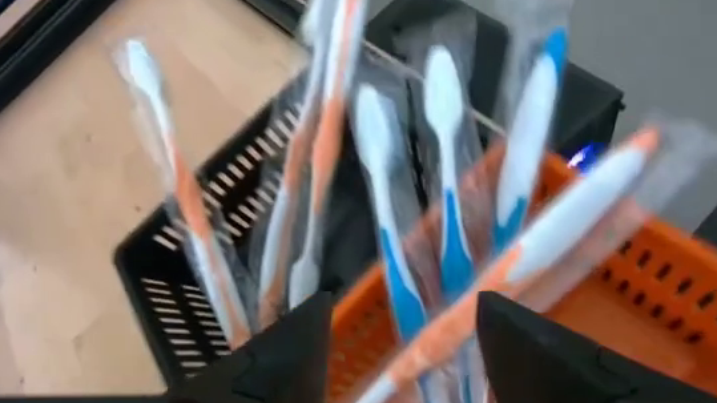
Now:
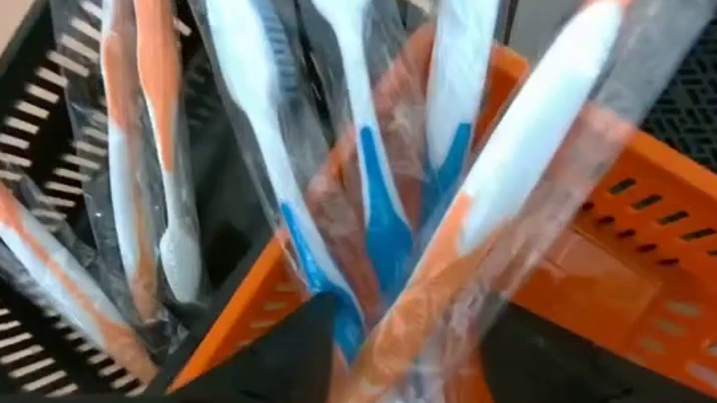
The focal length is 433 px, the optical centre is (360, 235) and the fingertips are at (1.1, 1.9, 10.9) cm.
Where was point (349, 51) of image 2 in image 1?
[444, 146]
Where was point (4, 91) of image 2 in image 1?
[226, 156]
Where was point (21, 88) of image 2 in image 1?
[235, 157]
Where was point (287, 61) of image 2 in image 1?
[399, 141]
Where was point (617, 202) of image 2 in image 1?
[644, 276]
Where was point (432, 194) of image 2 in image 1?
[493, 243]
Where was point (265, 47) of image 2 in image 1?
[387, 133]
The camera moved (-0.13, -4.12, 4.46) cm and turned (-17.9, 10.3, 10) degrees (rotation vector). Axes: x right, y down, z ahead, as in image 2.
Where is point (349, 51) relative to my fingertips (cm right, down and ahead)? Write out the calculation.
Same point in image 1: (444, 146)
Lens distortion: small
With the camera's turn undone = (444, 146) rotated by (17.9, -10.3, -10) degrees = (339, -15)
Shift in y = -15 - 51 = -66 px
Pixels from centre = -15 - 235 = -250 px
Depth = (focal length * move down - pixels from centre * move ahead) / shift = (433 * (-4.12) - (-250) * 4.46) / (-66) = (-1783.96 - (-1115)) / (-66) = -668.96 / (-66) = 10.1 cm
Right of the camera = (x - centre x) * depth / focal length = (349 - 360) * 10.1 / 433 = -0.3 cm
Down from the camera = (y - centre y) * depth / focal length = (51 - 235) * 10.1 / 433 = -4.3 cm
From the fingertips = (right, down, depth) - fingertips = (-0.3, -4.3, 10.1) - (1.1, 1.9, 10.9) = (-1.4, -6.2, -0.8) cm
Would the fingertips close on that exact spot? no
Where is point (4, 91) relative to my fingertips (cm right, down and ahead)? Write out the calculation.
Same point in image 1: (226, 156)
Lens distortion: small
With the camera's turn undone = (226, 156) rotated by (17.9, -10.3, -10) degrees = (85, 28)
Shift in x = 85 - 4 = 81 px
Pixels from centre = 85 - 360 = -275 px
Depth = (focal length * move right - pixels from centre * move ahead) / shift = (433 * (-0.13) - (-275) * 4.46) / 81 = (-56.29 - (-1226.5)) / 81 = 1170.21 / 81 = 14.4 cm
Right of the camera ~ -12.0 cm
Down from the camera ~ -4.9 cm
From the fingertips = (right, down, depth) - fingertips = (-12.0, -4.9, 14.4) - (1.1, 1.9, 10.9) = (-13.1, -6.8, 3.5) cm
Would the fingertips close on that exact spot? no
